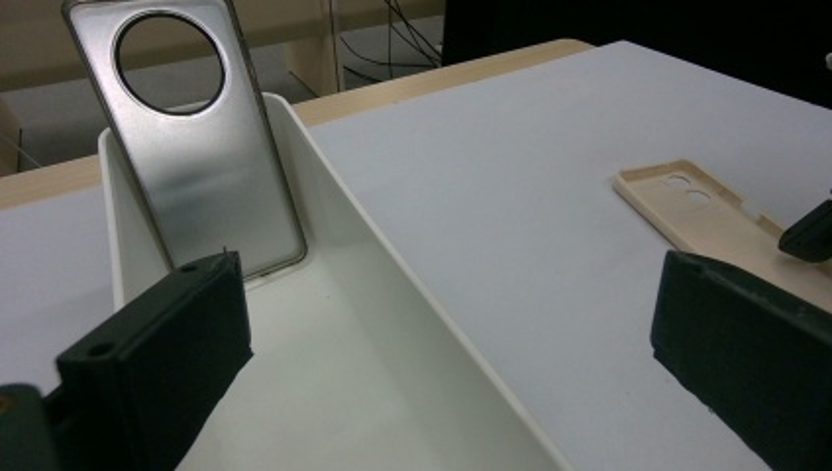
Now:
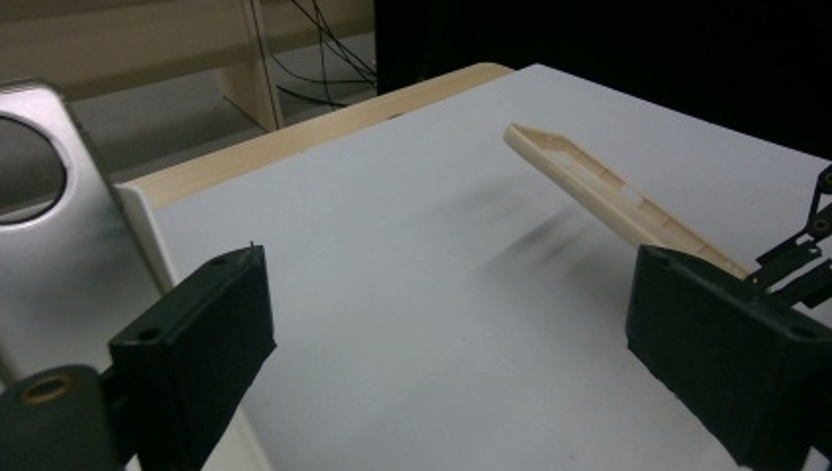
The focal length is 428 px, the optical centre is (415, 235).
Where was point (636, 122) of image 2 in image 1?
[725, 101]
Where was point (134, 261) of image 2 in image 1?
[268, 163]
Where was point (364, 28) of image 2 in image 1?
[433, 11]
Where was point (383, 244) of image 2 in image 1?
[472, 187]
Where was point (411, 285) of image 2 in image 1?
[499, 223]
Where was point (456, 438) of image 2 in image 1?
[545, 351]
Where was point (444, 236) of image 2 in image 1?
[530, 185]
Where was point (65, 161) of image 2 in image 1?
[225, 63]
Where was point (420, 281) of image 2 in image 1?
[508, 221]
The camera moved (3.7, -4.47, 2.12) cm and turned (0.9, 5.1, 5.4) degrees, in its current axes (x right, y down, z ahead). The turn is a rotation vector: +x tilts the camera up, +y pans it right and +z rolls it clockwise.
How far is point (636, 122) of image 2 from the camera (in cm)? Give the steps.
Same point in image 1: (725, 101)
Lens distortion: small
With the camera's turn undone = (725, 101) rotated by (-0.9, -5.1, -5.4) degrees = (657, 90)
Parallax in y = 90 − 122 = -32 px
Pixels from centre = 90 − 235 = -145 px
Depth = (focal length × move down − pixels from centre × move ahead) / parallax = (428 × (-4.47) − (-145) × 2.12) / (-32) = (-1913.16 − (-307.4)) / (-32) = -1605.76 / (-32) = 50.2 cm
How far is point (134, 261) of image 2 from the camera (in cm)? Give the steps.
Same point in image 1: (268, 163)
Lens distortion: small
With the camera's turn undone = (268, 163) rotated by (-0.9, -5.1, -5.4) degrees = (218, 184)
Parallax in x = 218 − 134 = 84 px
Pixels from centre = 218 − 415 = -197 px
Depth = (focal length × move right − pixels from centre × move ahead) / parallax = (428 × 3.7 − (-197) × 2.12) / 84 = (1583.6 − (-417.64)) / 84 = 2001.24 / 84 = 23.8 cm
